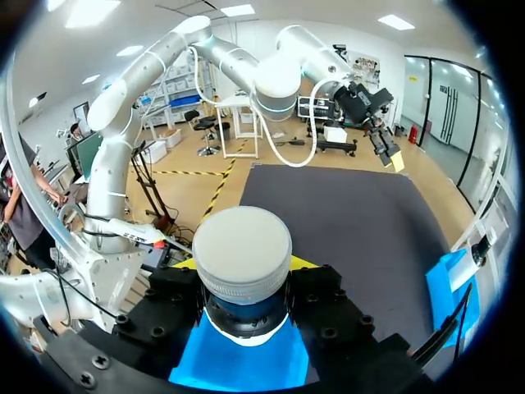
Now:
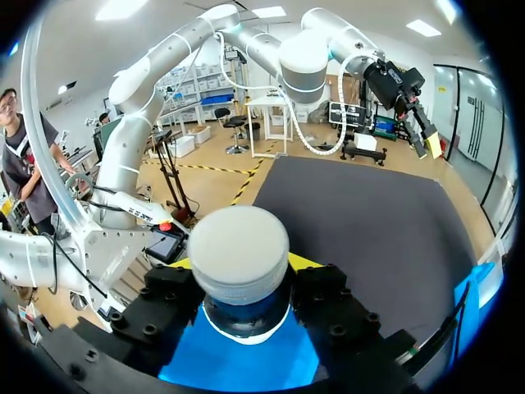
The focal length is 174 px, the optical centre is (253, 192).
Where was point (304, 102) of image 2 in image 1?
[276, 118]
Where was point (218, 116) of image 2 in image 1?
[188, 119]
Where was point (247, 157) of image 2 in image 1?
[219, 158]
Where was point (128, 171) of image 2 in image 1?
[116, 197]
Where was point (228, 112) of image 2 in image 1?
[197, 114]
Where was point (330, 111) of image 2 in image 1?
[299, 105]
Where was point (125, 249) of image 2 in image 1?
[126, 271]
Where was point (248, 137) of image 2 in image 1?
[218, 137]
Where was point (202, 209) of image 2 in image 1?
[181, 215]
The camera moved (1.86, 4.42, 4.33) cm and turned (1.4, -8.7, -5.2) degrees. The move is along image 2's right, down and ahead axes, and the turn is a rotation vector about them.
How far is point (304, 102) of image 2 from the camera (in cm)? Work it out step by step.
Same point in image 1: (276, 118)
Lens distortion: too large to triangulate
Depth by eye ≈ 36.3 cm
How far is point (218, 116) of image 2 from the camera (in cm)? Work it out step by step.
Same point in image 1: (188, 119)
Lens distortion: too large to triangulate
Depth by eye ≈ 221.3 cm
